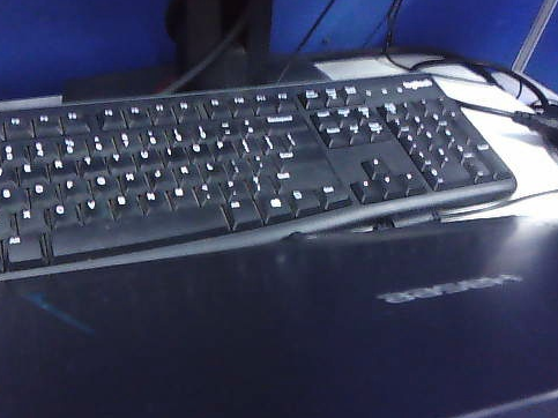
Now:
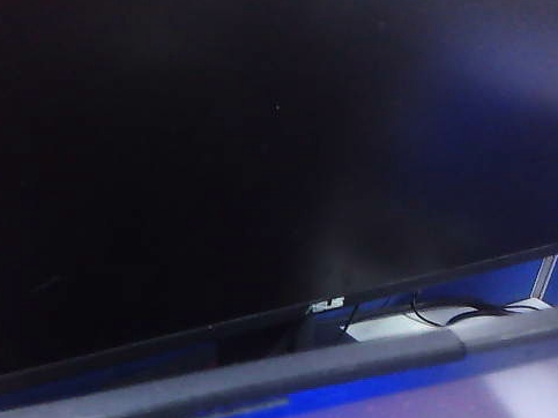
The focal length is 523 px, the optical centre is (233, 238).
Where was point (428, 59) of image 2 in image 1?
out of view
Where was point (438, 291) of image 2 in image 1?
[417, 41]
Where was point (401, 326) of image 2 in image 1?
[372, 69]
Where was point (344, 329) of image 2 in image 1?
[315, 64]
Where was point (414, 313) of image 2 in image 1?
[386, 58]
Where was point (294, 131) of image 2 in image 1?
out of view
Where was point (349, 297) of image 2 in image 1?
out of view
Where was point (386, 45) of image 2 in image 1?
out of view
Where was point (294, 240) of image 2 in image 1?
out of view
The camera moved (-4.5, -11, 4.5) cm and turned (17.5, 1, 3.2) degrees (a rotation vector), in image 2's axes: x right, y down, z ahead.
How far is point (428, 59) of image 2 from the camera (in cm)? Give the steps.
Match in image 1: out of view, so can't triangulate
Depth by eye ≈ 28.5 cm
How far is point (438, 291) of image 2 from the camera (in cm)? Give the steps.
Match in image 1: (417, 41)
Lens distortion: small
Without the rotation = (417, 41) rotated by (-17.5, -1, -3.2) degrees = (389, 201)
Disparity in y = 201 - 291 = -90 px
Pixels from centre = 201 - 238 = -37 px
Depth = (focal length * move down - pixels from centre * move ahead) / disparity = (523 * (-11) - (-37) * 4.5) / (-90) = (-5753 - (-166.5)) / (-90) = -5586.5 / (-90) = 62.1 cm
